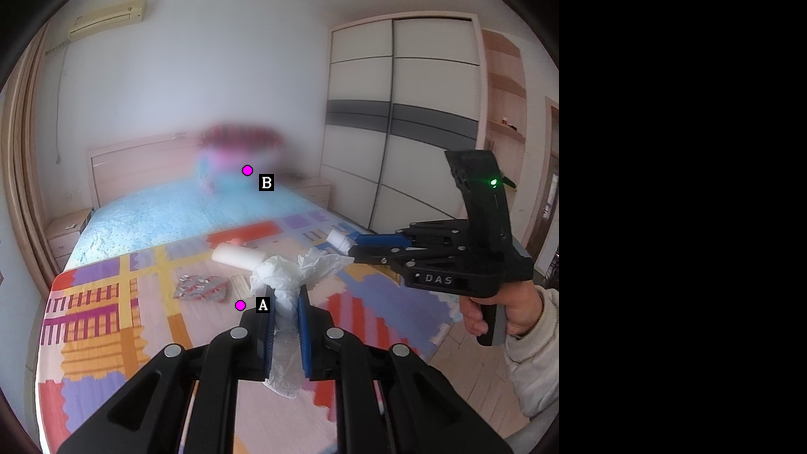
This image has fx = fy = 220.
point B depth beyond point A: 123.2 centimetres
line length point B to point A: 139.9 centimetres
